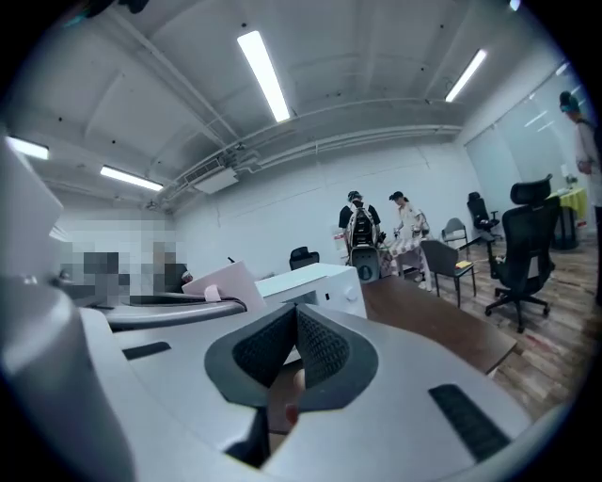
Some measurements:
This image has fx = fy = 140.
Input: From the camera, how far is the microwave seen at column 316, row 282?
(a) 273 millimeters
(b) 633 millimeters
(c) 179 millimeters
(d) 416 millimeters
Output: (d)
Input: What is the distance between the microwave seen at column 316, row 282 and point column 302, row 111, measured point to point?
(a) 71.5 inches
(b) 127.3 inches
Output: (b)
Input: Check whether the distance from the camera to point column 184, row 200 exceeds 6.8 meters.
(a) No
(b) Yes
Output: (a)
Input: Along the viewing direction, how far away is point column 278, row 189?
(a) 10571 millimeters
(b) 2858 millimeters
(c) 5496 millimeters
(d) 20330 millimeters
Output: (b)
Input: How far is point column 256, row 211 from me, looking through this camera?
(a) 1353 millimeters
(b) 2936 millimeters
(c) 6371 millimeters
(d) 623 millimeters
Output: (b)
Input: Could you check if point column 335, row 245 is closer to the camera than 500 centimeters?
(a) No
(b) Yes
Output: (b)
